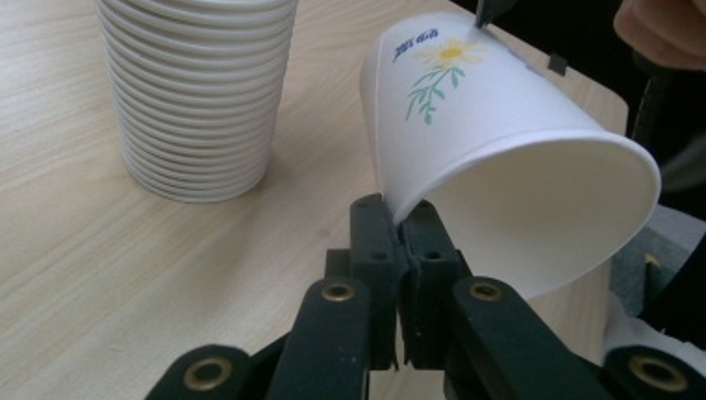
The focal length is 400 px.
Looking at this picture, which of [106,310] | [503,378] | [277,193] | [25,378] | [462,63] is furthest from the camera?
[277,193]

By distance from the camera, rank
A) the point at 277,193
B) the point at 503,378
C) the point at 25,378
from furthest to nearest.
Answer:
the point at 277,193
the point at 25,378
the point at 503,378

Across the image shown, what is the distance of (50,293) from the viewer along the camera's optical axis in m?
0.149

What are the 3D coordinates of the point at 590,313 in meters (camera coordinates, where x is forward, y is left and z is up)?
(0.225, -0.133, -0.064)

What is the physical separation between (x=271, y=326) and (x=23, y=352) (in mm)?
85

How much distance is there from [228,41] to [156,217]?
0.298ft

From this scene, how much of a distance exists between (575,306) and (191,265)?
0.204 metres

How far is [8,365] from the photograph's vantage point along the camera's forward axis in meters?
0.132

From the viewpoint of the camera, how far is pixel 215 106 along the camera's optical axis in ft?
0.512

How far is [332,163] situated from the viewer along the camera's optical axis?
24.2 cm

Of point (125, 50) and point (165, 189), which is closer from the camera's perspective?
point (125, 50)

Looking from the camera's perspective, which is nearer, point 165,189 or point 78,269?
point 78,269

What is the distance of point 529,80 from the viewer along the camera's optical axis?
9.3 centimetres

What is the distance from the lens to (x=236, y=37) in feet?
0.451

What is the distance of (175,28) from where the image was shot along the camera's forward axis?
0.423 feet

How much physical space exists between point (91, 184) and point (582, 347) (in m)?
0.256

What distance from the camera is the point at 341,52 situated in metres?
0.330

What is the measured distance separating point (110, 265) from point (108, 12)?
9.6 cm

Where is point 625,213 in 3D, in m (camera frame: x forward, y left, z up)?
(0.097, -0.066, -0.003)

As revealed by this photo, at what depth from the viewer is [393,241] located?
0.087 metres

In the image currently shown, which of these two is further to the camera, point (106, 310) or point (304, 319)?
point (106, 310)

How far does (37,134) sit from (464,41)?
0.201 m

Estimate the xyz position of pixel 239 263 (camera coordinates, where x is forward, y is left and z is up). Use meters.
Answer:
(0.181, 0.051, -0.029)
